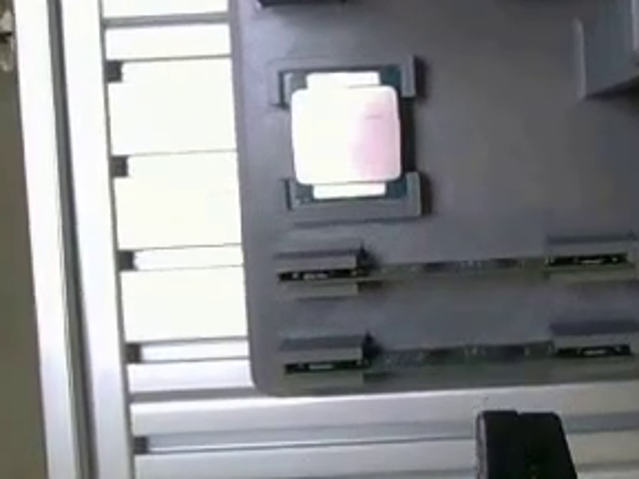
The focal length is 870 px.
[INFO] 3D dist the spot at pixel (x=40, y=446) to the spot at pixel (x=350, y=261): 46.1 in
[INFO] depth of the spot at pixel (x=102, y=385): 15.4 in
[INFO] Euclidean distance the spot at pixel (x=102, y=385) to the spot at pixel (x=379, y=407): 4.7 in
[INFO] camera range to the spot at pixel (x=357, y=458): 14.9 in
[INFO] the spot at pixel (x=40, y=446)-the spot at pixel (x=206, y=413) closer to camera: The spot at pixel (x=206, y=413)
